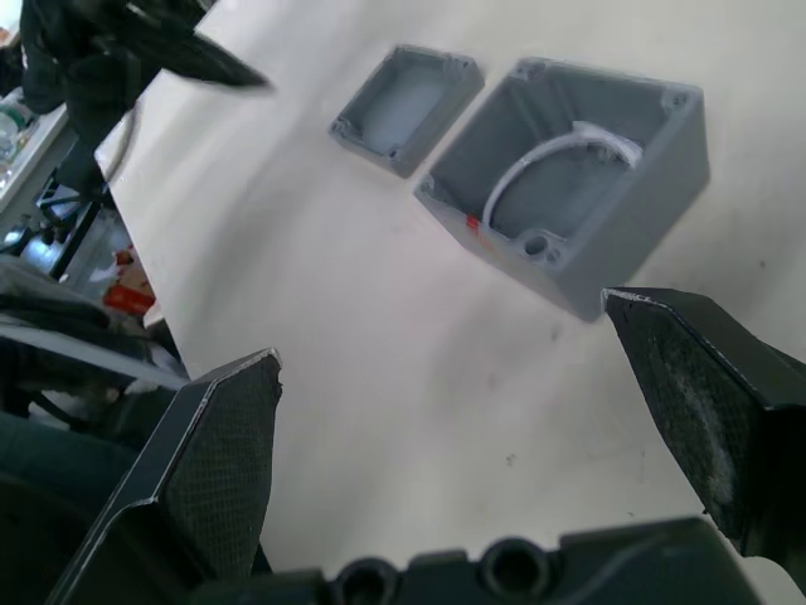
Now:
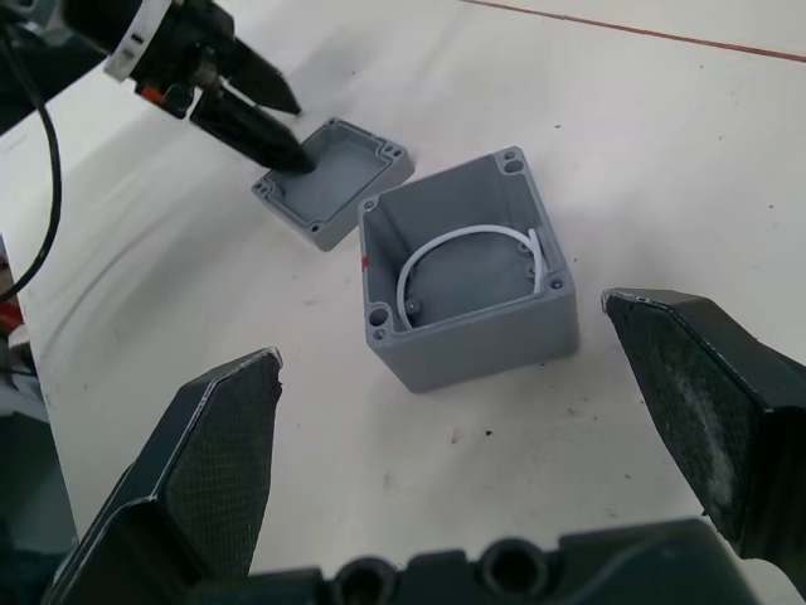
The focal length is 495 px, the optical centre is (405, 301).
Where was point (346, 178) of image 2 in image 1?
[418, 102]
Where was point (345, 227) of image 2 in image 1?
[421, 149]
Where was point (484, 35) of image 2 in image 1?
out of view
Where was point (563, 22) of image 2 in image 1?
out of view
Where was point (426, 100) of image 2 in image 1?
[491, 8]
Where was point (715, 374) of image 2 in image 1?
on the gripper
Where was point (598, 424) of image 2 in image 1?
hidden
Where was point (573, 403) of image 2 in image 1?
hidden
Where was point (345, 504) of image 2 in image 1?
[446, 405]
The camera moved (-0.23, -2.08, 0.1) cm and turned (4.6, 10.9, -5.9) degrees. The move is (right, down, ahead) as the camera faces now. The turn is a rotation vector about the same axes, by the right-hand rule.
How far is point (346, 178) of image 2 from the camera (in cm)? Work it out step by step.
Same point in image 1: (418, 102)
Lens distortion: small
With the camera's turn undone = (418, 102) rotated by (-4.6, -10.9, 5.9) degrees = (342, 143)
Shift in y = 143 - 178 = -35 px
Pixels from centre = 143 - 301 = -158 px
Depth = (focal length * move down - pixels from centre * move ahead) / shift = (495 * (-2.08) - (-158) * 0.1) / (-35) = (-1029.6 - (-15.8)) / (-35) = -1013.8 / (-35) = 29.0 cm
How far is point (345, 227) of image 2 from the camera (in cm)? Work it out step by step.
Same point in image 1: (421, 149)
Lens distortion: small
With the camera's turn undone = (421, 149) rotated by (-4.6, -10.9, 5.9) degrees = (340, 188)
Shift in y = 188 - 227 = -39 px
Pixels from centre = 188 - 301 = -113 px
Depth = (focal length * move down - pixels from centre * move ahead) / shift = (495 * (-2.08) - (-113) * 0.1) / (-39) = (-1029.6 - (-11.3)) / (-39) = -1018.3 / (-39) = 26.1 cm
